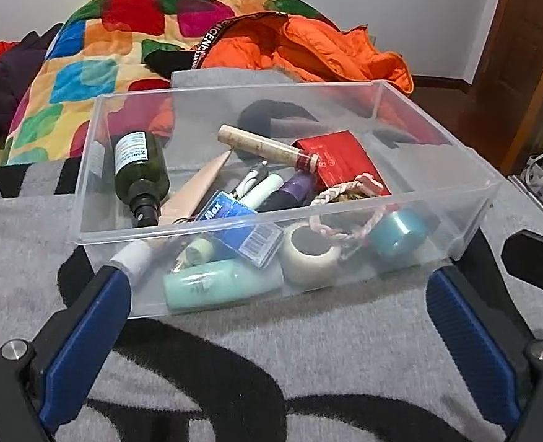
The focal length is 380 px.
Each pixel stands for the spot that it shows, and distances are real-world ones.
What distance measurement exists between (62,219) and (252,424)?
19.4 cm

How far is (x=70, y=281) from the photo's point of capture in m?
0.219

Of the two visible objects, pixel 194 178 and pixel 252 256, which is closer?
pixel 252 256

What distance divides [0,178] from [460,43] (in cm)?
261.4

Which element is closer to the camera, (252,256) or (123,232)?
(123,232)

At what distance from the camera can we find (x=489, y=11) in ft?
6.273

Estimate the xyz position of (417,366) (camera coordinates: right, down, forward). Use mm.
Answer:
(84, 88, 202)

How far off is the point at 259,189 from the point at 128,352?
14.9 centimetres

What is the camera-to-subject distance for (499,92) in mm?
1991

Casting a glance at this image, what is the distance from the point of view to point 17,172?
28.8cm

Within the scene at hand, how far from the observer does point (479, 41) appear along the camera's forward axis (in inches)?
81.81

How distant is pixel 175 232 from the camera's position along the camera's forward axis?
0.550 feet

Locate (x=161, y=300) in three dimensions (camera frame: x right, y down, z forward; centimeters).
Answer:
(-6.1, 4.5, 20.2)

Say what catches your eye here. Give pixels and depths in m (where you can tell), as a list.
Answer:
- clear plastic bin (441, 136)
- red packet (338, 161): 0.310 m
- dark green bottle (140, 170): 0.256 m
- white tape roll (311, 257): 0.211 m
- mint tube (218, 285): 0.206 m
- patchwork quilt (106, 62): 0.648 m

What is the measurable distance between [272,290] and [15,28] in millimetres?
1871

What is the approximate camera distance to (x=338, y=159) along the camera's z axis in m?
0.311

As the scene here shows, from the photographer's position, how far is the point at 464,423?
17.1 centimetres

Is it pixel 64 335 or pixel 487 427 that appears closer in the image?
pixel 64 335
